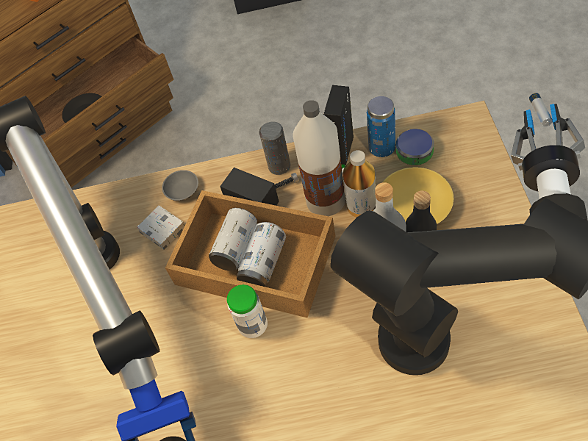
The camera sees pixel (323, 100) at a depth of 2.83 m.
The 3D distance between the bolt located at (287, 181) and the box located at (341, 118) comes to 0.20 m.
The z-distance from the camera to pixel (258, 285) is 1.38 m.
